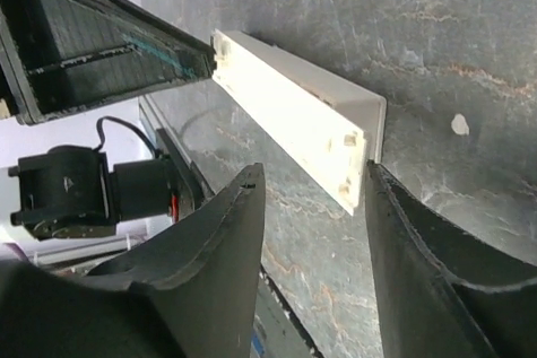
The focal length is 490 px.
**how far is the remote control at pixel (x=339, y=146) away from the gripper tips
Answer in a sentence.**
The remote control at pixel (x=339, y=146) is located 1.3 centimeters from the end effector's fingertips.

